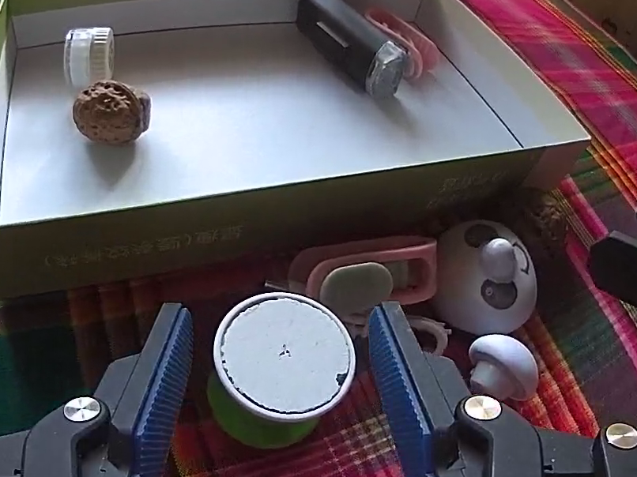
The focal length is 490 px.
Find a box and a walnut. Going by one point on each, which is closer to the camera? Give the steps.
Box: at (259, 151), depth ≈ 19.4 cm
Walnut: at (110, 112), depth ≈ 16.5 cm
Compare the depths: 16.5 < 19.4
Answer: walnut
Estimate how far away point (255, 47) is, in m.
0.24
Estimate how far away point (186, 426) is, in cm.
12.3
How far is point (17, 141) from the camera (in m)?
0.18
